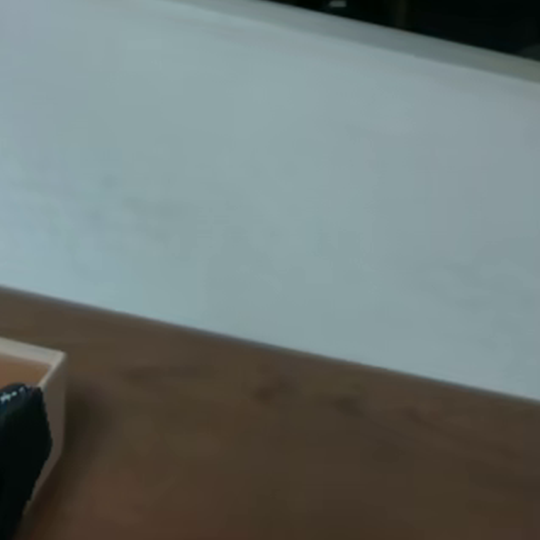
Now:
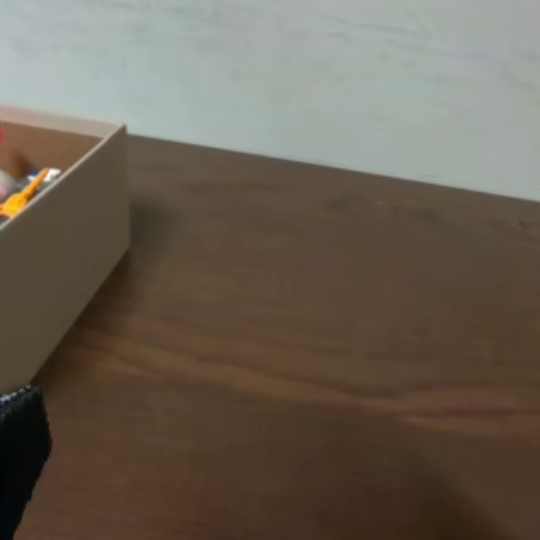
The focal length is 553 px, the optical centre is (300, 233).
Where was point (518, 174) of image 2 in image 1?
[431, 359]
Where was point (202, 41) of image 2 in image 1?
[149, 232]
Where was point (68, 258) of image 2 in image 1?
hidden
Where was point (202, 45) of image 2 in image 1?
[149, 235]
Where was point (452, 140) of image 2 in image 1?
[372, 328]
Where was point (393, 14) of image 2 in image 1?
[319, 223]
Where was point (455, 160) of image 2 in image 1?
[375, 345]
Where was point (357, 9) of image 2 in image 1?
[288, 217]
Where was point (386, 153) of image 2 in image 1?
[313, 335]
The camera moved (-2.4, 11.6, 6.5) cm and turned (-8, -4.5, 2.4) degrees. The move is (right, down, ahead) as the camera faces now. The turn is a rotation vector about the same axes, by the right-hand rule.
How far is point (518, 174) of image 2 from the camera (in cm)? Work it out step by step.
In image 1: (431, 359)
Lens distortion: small
Without the rotation = (431, 359) rotated by (8, 4.5, -2.4) degrees = (478, 275)
Disparity in y = 275 − 174 = 101 px
Pixels from centre = 275 − 233 = 42 px
Depth = (focal length × move down − pixels from centre × move ahead) ÷ disparity = (553 × 11.6 − 42 × 6.5) ÷ 101 = (6414.8 − 273) ÷ 101 = 6141.8 ÷ 101 = 60.8 cm
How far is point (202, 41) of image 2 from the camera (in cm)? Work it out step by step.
In image 1: (149, 232)
Lens distortion: small
Without the rotation = (149, 232) rotated by (8, 4.5, -2.4) degrees = (192, 160)
Disparity in y = 160 − 41 = 119 px
Pixels from centre = 160 − 233 = -73 px
Depth = (focal length × move down − pixels from centre × move ahead) ÷ disparity = (553 × 11.6 − (-73) × 6.5) ÷ 119 = (6414.8 − (-474.5)) ÷ 119 = 6889.3 ÷ 119 = 57.9 cm
